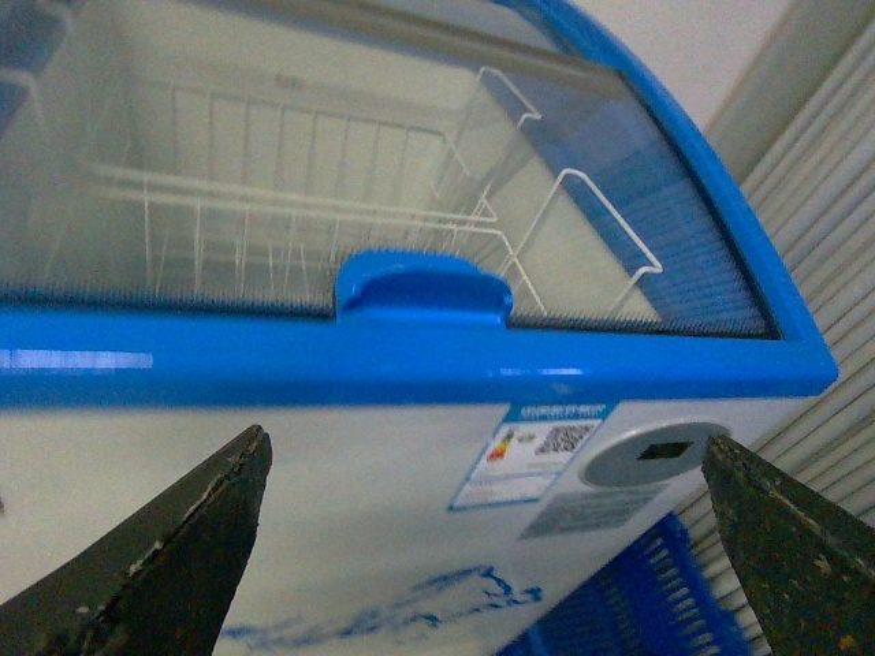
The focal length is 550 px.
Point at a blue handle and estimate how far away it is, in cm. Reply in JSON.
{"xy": [425, 287], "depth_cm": 23.3}
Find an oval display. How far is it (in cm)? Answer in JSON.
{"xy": [655, 453], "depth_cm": 33.0}
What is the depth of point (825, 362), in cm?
32.6
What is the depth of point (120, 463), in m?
0.213
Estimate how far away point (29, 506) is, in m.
0.217
